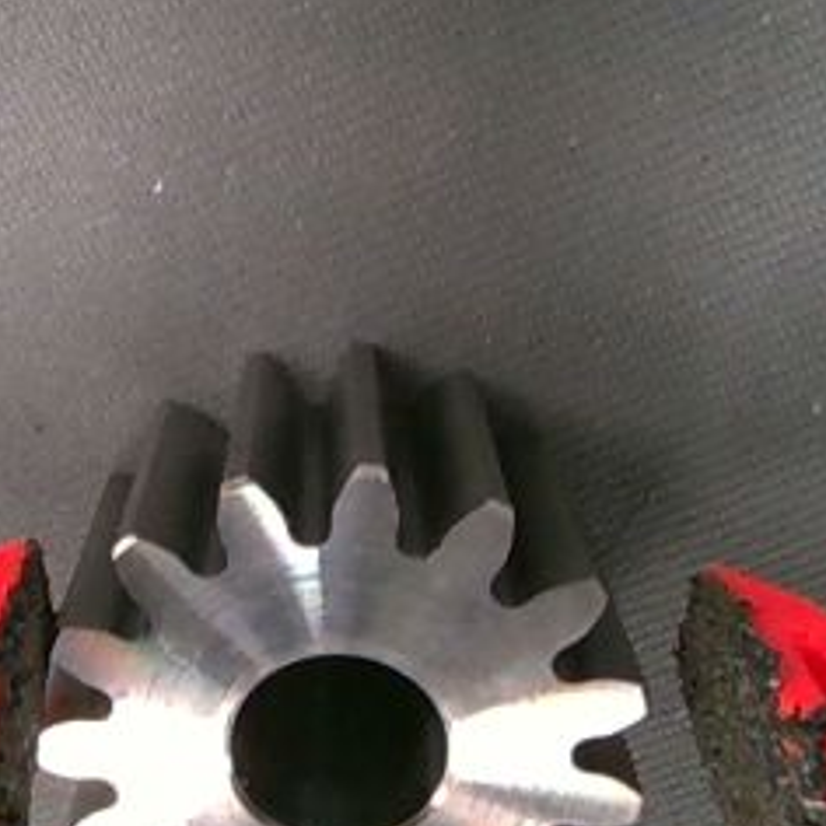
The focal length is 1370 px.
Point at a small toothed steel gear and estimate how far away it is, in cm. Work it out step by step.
Location: (348, 694)
Opposite edges: (86, 781), (588, 557)
Size in the image = sqrt((588 - 86)^2 + (781 - 557)^2) = 550 px
Real size: about 3.7 cm
Distance from the camera = focal length * real size / size in the image = 1370 * 3.7 / 550 = 9.2 cm
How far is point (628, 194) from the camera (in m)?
0.106
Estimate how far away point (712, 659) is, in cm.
9.3
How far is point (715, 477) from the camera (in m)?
0.112
